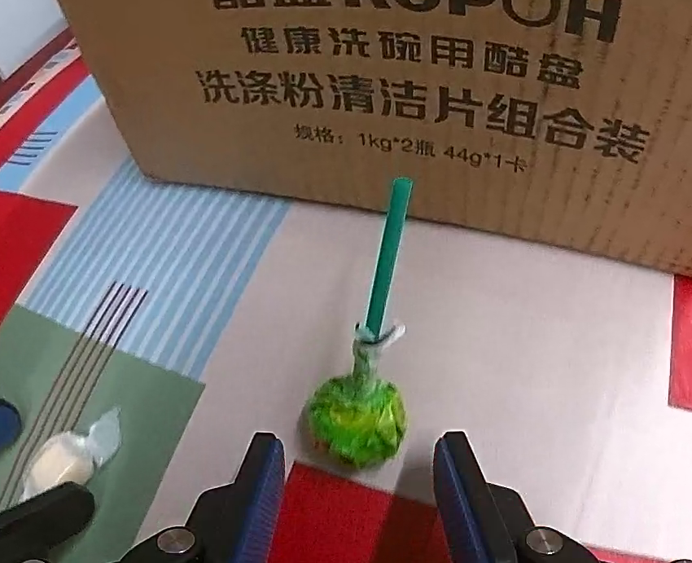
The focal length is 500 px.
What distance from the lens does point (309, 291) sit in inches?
6.66

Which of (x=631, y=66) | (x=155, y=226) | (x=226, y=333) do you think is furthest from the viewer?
(x=155, y=226)

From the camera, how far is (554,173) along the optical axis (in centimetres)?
13.4

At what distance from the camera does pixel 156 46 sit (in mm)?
140

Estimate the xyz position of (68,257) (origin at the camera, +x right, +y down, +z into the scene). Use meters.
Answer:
(-0.122, -0.012, 0.197)

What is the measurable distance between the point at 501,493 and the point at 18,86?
0.423 meters

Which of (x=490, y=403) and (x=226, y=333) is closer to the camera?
(x=490, y=403)

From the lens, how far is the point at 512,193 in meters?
0.148

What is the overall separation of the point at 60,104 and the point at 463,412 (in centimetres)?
30.9

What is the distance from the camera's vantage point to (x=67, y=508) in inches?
4.65

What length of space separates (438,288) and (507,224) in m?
0.032

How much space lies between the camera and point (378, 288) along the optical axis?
0.345 ft

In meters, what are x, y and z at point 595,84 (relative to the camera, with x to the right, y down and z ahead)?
(0.060, -0.049, 0.105)

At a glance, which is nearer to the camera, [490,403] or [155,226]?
[490,403]

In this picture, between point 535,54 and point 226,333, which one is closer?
point 535,54

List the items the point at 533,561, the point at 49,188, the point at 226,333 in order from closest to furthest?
1. the point at 533,561
2. the point at 226,333
3. the point at 49,188

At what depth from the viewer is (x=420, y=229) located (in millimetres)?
176

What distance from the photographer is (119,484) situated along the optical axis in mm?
138

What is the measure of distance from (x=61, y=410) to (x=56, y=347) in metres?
0.028

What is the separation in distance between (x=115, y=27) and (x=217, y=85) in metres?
0.042

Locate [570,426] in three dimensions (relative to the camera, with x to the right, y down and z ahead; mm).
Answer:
(65, 41, 130)

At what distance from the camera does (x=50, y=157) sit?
24.6 centimetres
